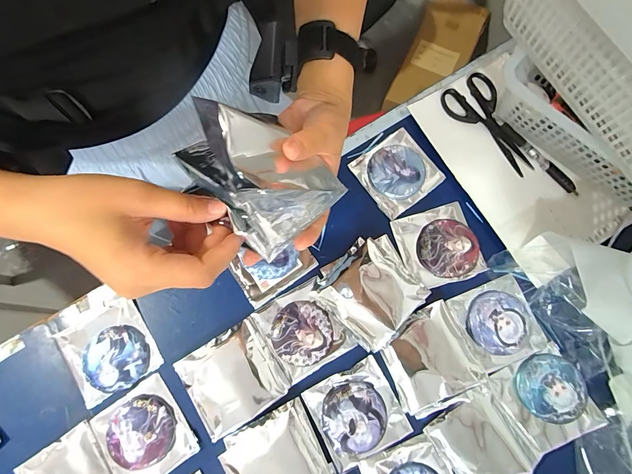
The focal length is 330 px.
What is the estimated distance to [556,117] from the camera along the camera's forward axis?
1.195ft

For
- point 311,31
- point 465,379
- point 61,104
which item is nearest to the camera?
point 61,104

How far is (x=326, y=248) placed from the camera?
0.420m

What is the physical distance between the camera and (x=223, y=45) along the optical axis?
12.66 inches

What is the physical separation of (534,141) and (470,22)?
1001 millimetres

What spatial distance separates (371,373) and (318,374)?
63mm

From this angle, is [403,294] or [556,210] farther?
[556,210]

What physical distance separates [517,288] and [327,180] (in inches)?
11.87

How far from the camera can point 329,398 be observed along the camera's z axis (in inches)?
15.01

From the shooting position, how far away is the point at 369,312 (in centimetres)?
37.2

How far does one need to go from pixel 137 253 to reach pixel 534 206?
0.466m

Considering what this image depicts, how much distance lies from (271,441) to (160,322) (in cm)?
18.9

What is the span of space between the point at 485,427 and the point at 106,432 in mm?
433

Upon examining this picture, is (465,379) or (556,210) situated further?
(556,210)

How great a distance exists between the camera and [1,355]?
1.336ft

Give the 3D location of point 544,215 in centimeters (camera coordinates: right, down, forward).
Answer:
(29.8, -2.8, 43.3)

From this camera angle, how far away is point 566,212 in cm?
43.1

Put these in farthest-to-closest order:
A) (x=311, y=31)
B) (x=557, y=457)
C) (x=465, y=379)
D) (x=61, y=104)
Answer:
1. (x=557, y=457)
2. (x=465, y=379)
3. (x=311, y=31)
4. (x=61, y=104)

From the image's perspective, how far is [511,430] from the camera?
383 mm

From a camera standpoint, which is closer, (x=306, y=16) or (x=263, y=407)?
(x=306, y=16)

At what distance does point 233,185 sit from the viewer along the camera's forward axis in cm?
21.5

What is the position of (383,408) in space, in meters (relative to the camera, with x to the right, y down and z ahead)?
(0.077, 0.198, 0.381)

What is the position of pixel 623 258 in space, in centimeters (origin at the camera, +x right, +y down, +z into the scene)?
(31.0, 2.2, 33.4)
